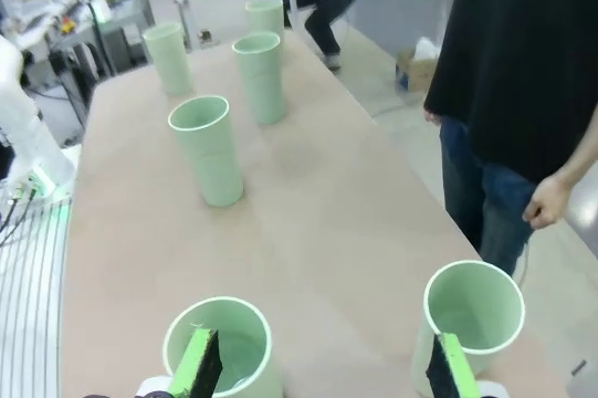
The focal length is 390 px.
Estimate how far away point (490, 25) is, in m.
0.57
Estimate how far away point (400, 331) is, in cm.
45.8
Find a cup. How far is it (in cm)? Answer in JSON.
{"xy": [216, 146], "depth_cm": 53.8}
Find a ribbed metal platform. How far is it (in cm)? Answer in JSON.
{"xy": [2, 364], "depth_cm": 59.9}
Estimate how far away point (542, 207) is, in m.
0.65
